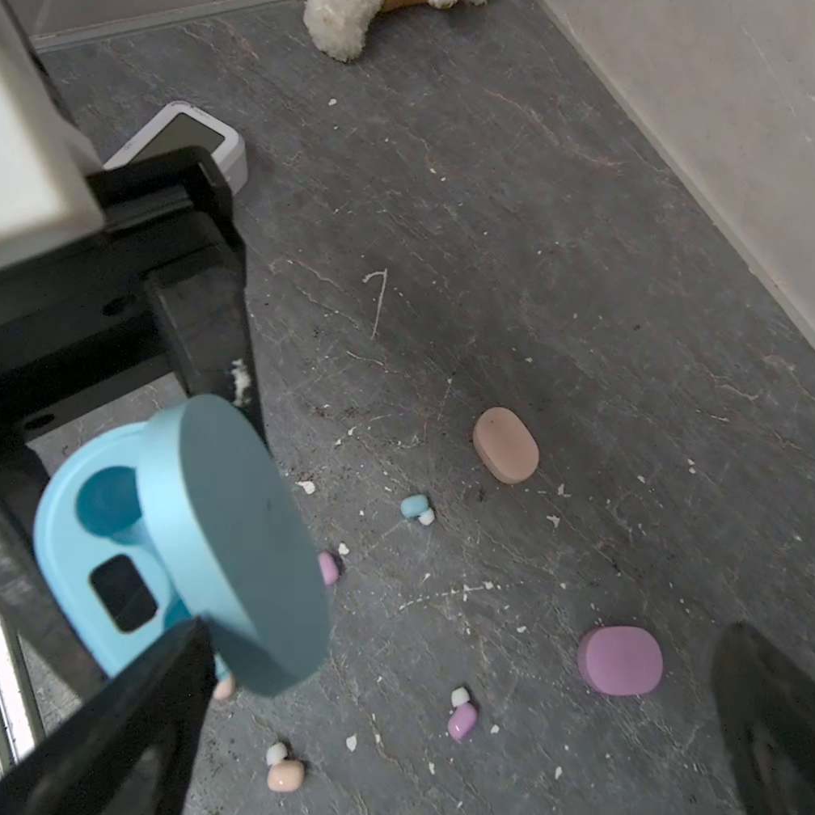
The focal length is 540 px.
Distance from camera: which is greater, the light blue charging case at column 103, row 523 or the lilac case at column 619, row 660? Return JSON.
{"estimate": "lilac case"}

What is the depth value of the peach case at column 506, row 444, in cm? A rough figure will do. Return JSON.
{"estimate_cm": 44}

The lilac case at column 619, row 660 — how long is it, in cm? A rough figure will do. Return JSON.
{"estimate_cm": 7}

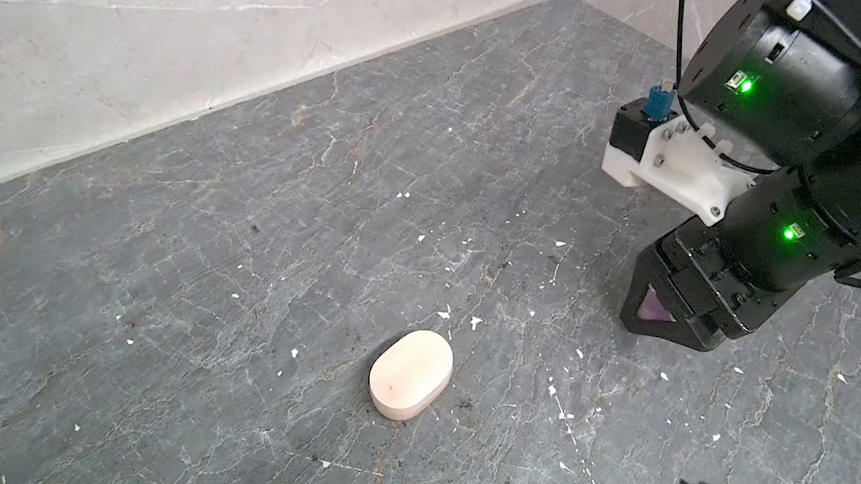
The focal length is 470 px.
What is the depth value of the closed peach charging case, in cm? A rough figure will do. Return JSON.
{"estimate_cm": 30}

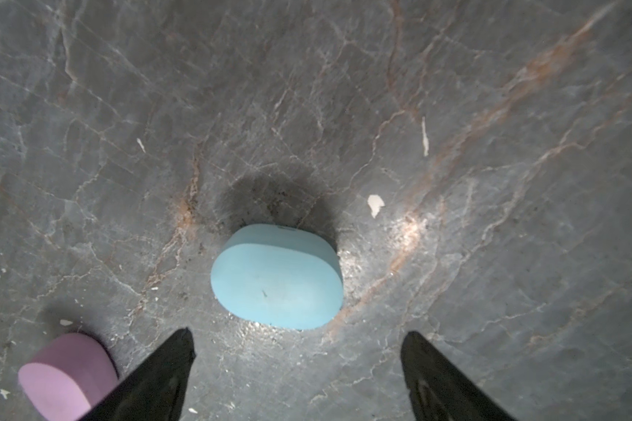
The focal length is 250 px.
What is the depth value of the blue case, in cm? A rough figure will do. Return JSON.
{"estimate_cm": 11}

